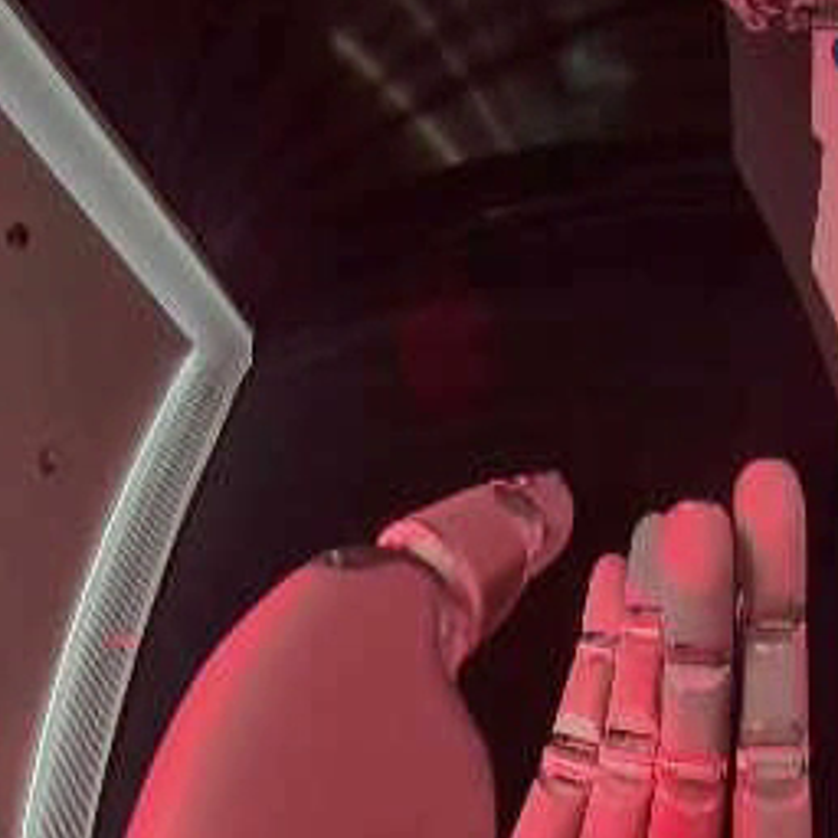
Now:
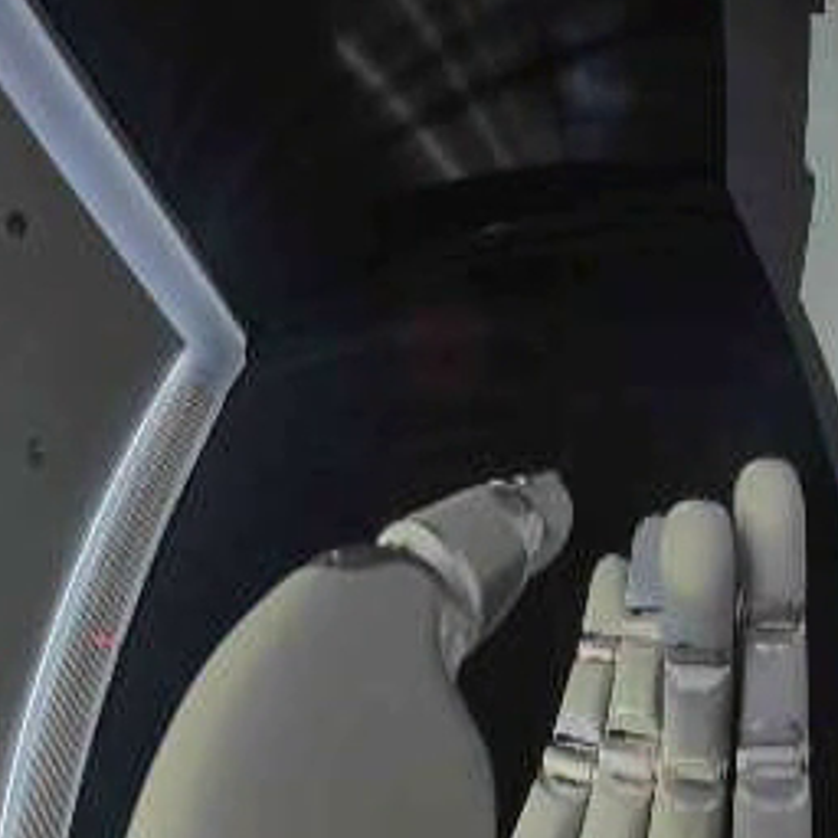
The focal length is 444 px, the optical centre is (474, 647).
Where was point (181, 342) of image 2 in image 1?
[188, 342]
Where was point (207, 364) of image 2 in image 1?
[215, 363]
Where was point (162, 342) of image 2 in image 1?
[168, 343]
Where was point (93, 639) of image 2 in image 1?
[109, 643]
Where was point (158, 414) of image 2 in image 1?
[167, 416]
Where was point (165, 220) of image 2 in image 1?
[166, 224]
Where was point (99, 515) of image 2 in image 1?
[111, 520]
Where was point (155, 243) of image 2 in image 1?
[157, 247]
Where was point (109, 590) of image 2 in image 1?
[124, 594]
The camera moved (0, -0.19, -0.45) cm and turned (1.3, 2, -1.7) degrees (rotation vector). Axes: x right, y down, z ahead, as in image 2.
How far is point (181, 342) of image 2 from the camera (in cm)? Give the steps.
Same point in image 1: (188, 342)
Lens distortion: too large to triangulate
Depth by eye ≈ 141.5 cm
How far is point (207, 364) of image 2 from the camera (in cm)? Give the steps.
Same point in image 1: (215, 363)
Lens distortion: too large to triangulate
Depth by eye ≈ 153.2 cm
